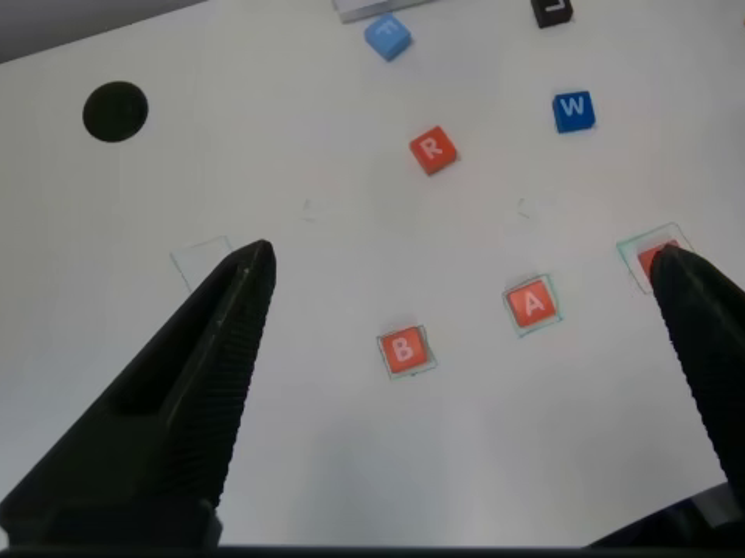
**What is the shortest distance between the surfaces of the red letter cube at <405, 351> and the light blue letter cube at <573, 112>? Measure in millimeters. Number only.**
210

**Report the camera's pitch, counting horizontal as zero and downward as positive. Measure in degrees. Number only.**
79

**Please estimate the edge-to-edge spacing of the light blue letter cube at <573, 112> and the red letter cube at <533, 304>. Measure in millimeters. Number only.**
128

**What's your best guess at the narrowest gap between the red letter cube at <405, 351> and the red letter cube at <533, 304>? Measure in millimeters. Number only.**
73

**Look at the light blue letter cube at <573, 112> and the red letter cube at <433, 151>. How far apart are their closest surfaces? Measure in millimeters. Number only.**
91

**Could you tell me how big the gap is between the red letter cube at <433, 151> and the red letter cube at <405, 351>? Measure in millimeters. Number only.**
128

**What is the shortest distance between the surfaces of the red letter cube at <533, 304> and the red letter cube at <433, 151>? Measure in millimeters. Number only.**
118

